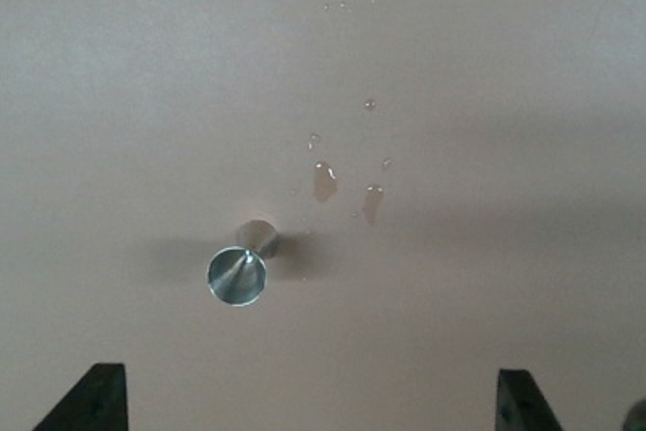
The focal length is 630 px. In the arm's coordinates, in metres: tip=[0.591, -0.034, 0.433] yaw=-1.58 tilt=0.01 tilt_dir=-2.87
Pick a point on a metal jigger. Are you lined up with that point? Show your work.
Metal jigger: pixel (240, 269)
Where the gripper would land: (340, 184)
Error right in the image ≈ -0.080 m
Error up in the image ≈ -0.055 m
Image right, in the arm's axes = (cos(yaw), sin(yaw)) = (cos(-1.58), sin(-1.58)) = (-0.009, -1.000)
Image up, in the arm's axes = (-sin(yaw), cos(yaw)) = (1.000, -0.009)
Move = error right × image right + error up × image up = -0.080 × (-0.009, -1.000) + (-0.055) × (1.000, -0.009) = (-0.054, 0.080) m
Target = tip + move = (0.591, -0.034) + (-0.054, 0.080) = (0.537, 0.046) m
Distance to move = √((-0.054)² + 0.080²) = 0.097 m
Lined up (within 0.02 m)? 0.097 ≥ 0.02, so no
